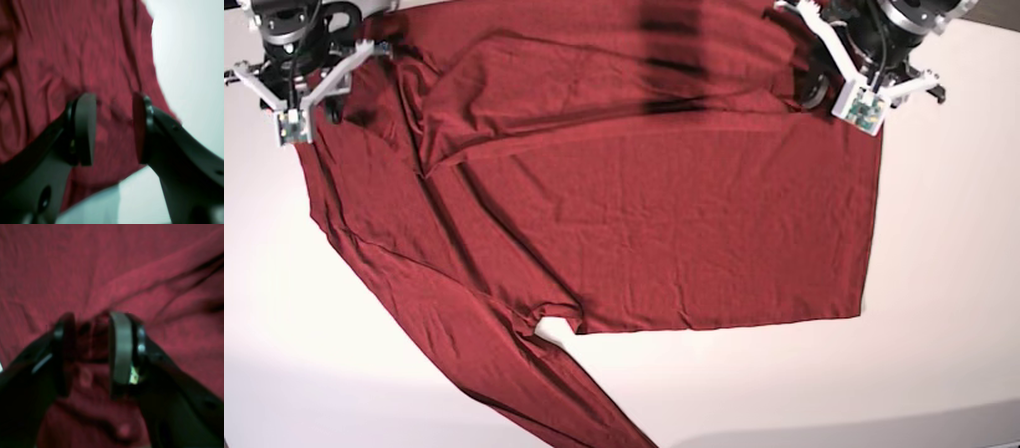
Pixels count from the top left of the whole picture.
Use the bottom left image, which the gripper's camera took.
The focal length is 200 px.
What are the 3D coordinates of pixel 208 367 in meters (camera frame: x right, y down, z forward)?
(0.086, 0.028, 0.182)

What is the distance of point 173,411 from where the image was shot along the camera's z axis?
0.069 metres

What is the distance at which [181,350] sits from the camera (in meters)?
0.184

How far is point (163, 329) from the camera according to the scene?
7.34 inches

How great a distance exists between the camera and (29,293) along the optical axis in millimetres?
197

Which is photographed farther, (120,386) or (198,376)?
(198,376)

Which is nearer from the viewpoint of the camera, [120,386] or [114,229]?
[120,386]

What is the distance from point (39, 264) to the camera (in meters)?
0.198

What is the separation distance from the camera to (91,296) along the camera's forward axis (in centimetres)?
19.3

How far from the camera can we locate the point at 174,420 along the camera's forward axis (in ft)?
0.223

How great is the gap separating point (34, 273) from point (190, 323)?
0.159 metres

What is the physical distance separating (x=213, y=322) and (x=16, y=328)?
187 millimetres

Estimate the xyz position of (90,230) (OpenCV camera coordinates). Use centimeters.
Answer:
(-2.2, -10.4, 19.8)

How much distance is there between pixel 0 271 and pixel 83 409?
16.4 centimetres

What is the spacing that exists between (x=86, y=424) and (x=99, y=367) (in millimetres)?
56

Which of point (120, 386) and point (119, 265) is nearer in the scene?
point (120, 386)

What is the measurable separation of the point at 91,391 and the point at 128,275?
0.380 ft

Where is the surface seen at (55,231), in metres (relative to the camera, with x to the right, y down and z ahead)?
(-0.058, -0.106, 0.200)

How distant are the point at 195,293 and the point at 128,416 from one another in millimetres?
129

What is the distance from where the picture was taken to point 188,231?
0.633 ft

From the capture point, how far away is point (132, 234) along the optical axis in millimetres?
196
